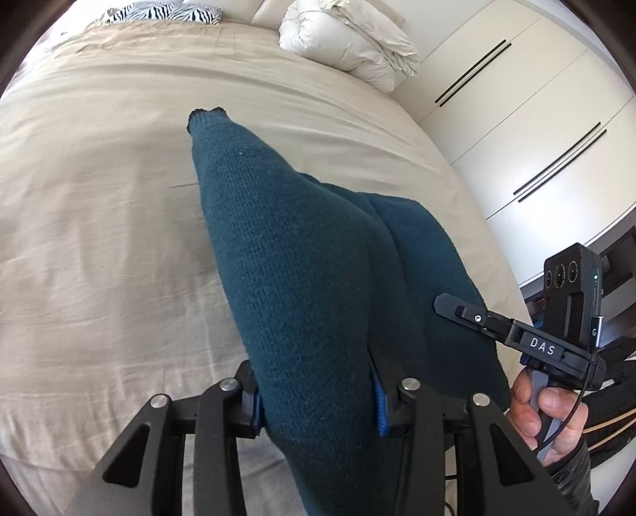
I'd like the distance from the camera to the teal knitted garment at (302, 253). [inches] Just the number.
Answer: 3.9
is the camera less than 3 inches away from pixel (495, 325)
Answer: no
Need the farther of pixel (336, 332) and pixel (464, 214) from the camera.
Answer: pixel (464, 214)
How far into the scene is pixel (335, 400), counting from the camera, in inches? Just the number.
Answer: 3.2
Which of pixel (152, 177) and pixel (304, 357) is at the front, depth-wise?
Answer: pixel (304, 357)
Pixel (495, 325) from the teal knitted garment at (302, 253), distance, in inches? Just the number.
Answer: 6.7
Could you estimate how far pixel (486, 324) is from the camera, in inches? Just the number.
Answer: 6.5
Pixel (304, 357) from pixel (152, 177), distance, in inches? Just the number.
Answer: 8.3
